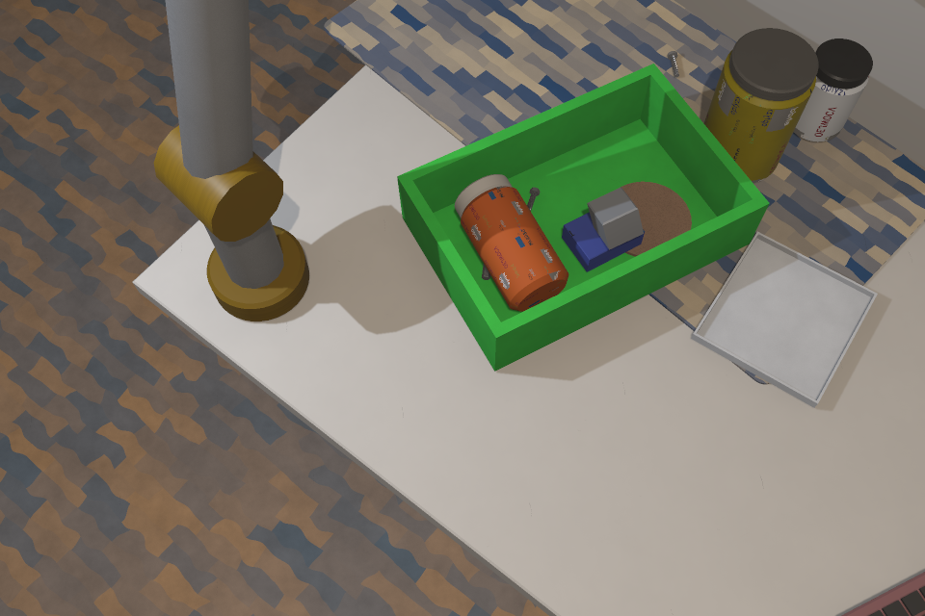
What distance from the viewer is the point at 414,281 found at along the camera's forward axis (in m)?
0.95

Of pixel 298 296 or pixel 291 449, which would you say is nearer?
pixel 298 296

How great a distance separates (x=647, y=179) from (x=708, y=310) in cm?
16.8

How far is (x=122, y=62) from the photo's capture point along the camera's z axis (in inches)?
90.56

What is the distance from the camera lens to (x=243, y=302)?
0.90 metres

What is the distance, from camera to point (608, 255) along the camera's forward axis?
3.071 ft

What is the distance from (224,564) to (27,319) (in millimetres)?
702

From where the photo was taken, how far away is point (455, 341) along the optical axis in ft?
3.02

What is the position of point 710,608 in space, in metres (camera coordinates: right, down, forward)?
(0.212, 0.258, 0.801)

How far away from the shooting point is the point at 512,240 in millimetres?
886

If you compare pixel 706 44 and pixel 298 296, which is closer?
pixel 298 296

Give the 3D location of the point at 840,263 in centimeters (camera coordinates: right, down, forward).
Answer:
(38.5, -4.6, 95.2)

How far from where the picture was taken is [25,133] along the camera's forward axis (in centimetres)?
220.3

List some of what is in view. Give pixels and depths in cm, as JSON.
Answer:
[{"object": "jar", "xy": [761, 97], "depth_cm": 87.8}, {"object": "block", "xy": [615, 218], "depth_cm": 88.6}]

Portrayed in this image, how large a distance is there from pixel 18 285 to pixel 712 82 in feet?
5.17

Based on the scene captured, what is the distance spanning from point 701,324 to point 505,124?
314mm

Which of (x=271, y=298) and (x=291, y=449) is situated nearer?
(x=271, y=298)

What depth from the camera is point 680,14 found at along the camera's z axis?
43.72 inches
